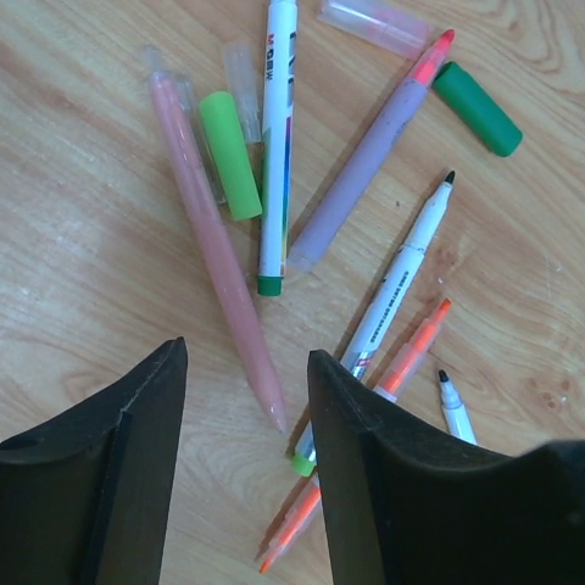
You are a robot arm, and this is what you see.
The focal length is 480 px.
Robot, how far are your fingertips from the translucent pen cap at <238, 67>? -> Approximately 0.099 meters.
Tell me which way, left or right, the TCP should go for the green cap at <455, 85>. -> Looks like right.
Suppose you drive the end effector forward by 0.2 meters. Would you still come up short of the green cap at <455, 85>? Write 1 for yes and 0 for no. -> 0
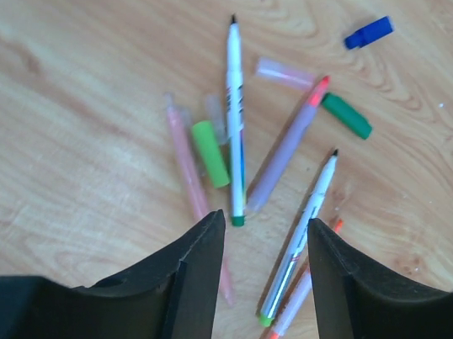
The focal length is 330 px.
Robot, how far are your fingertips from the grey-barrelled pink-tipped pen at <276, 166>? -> Approximately 0.077 meters.
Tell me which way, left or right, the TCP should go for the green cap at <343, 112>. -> Looks like right.
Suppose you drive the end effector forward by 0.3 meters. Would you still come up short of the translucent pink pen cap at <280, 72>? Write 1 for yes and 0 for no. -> 0
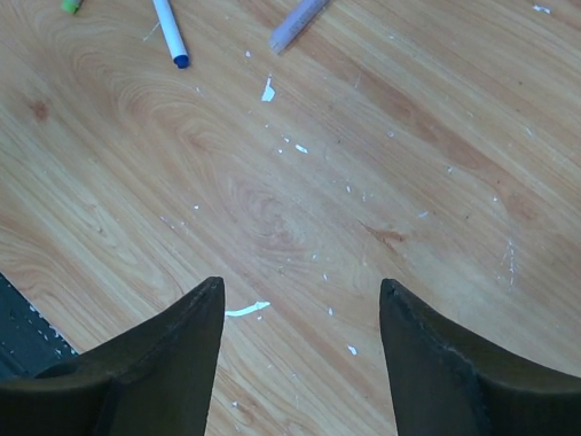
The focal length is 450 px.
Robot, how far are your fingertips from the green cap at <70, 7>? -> Approximately 0.279 meters.
